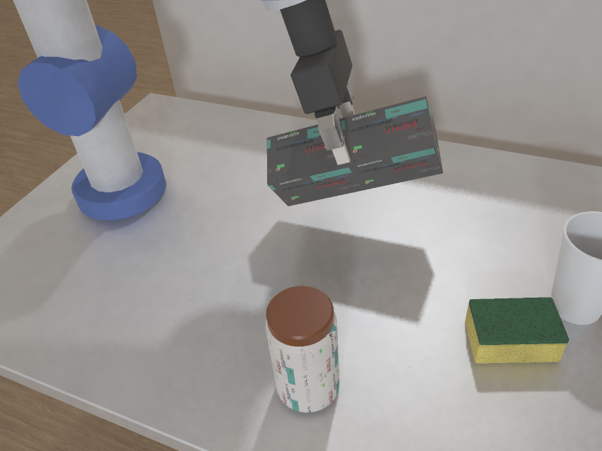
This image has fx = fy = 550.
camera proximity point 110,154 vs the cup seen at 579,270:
The cup seen at 579,270.
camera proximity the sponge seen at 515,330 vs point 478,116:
The sponge seen at 515,330.
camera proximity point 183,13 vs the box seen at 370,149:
The box seen at 370,149.
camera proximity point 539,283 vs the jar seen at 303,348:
The jar seen at 303,348.
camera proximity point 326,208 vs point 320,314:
Point 320,314.
